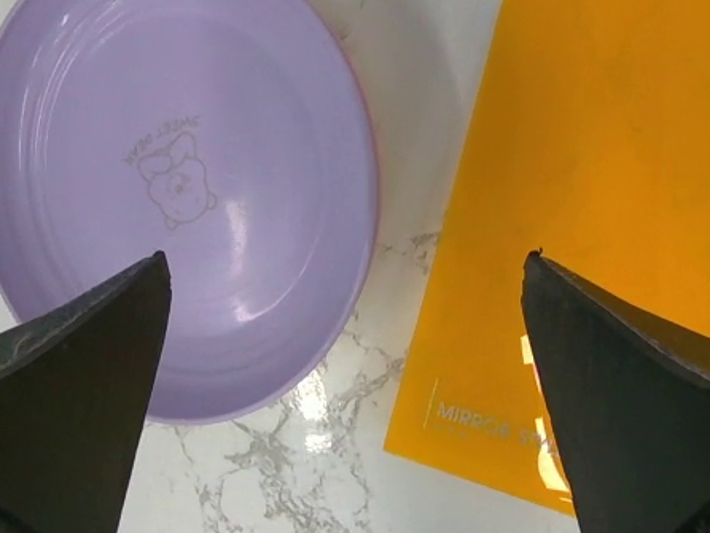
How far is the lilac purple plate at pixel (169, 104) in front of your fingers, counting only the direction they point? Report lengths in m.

0.131

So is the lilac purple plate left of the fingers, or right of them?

left

